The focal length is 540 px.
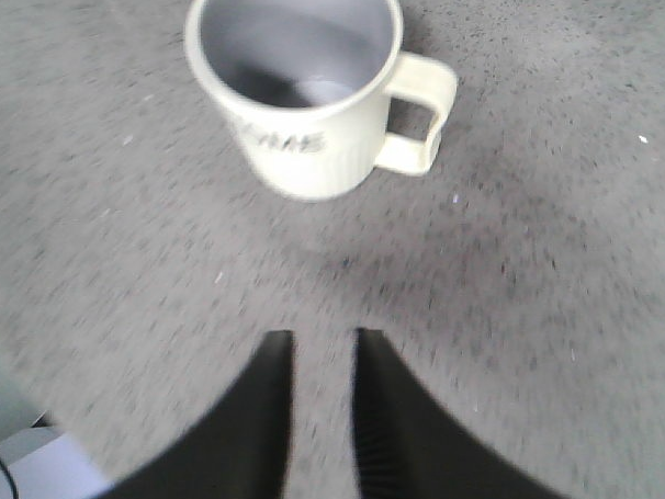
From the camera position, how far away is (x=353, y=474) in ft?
0.848

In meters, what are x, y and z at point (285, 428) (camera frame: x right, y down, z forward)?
(-0.008, 0.031, 0.094)

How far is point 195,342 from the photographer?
0.910 feet

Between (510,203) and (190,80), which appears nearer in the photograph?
(510,203)

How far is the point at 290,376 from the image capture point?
0.097 meters

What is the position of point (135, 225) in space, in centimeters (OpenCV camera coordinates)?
(-10.8, -1.3, 29.5)

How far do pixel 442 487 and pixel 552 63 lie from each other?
309mm

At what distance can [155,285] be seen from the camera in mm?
286

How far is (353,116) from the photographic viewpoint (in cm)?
22.6

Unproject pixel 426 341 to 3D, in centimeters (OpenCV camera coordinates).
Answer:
(4.7, 4.6, 27.4)

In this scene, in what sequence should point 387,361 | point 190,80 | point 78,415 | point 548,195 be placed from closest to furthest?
point 387,361, point 78,415, point 548,195, point 190,80

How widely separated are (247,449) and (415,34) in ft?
0.993

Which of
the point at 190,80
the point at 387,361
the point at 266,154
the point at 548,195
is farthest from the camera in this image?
the point at 190,80

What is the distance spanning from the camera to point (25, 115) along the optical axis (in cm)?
31.4

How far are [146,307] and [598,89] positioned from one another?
0.277 metres

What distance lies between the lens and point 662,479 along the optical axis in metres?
0.253

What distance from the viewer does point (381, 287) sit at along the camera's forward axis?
28.2 cm

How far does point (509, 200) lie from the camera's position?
0.959 feet

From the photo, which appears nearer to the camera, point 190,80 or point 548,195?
point 548,195

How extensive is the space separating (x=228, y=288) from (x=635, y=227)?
8.45 inches

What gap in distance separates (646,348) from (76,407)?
28.3 cm

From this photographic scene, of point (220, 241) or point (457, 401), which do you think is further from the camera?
point (220, 241)

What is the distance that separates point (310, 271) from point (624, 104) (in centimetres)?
19.9
